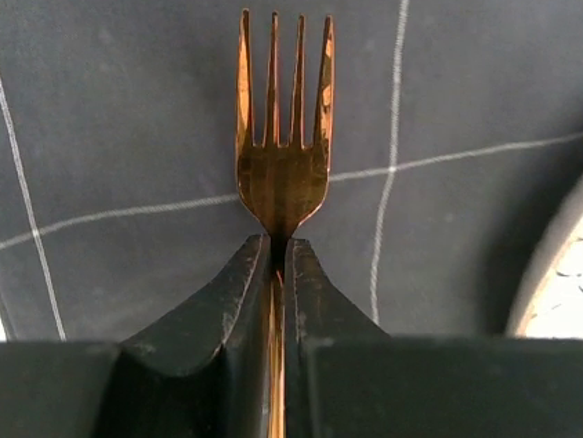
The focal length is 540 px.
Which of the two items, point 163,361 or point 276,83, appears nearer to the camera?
point 163,361

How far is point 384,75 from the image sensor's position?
13.8cm

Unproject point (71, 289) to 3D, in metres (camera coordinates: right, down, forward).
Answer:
(-0.058, 0.019, 0.145)

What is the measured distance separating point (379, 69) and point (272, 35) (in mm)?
32

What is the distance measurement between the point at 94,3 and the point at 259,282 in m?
0.068

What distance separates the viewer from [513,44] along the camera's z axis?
143mm

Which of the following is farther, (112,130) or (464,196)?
(464,196)

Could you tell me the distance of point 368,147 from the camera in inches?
5.80

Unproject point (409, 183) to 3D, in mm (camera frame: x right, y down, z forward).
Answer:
(35, -11, 158)

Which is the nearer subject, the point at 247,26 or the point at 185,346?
the point at 185,346

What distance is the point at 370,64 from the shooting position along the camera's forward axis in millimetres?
135

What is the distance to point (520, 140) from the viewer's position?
6.35 inches

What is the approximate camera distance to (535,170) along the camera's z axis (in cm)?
16.9

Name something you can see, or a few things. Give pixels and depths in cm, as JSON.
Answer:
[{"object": "copper fork", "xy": [283, 176], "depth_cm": 12.4}]

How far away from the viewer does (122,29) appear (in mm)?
115

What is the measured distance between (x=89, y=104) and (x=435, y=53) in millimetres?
87

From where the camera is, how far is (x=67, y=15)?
0.110 meters

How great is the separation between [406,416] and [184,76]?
0.347 ft
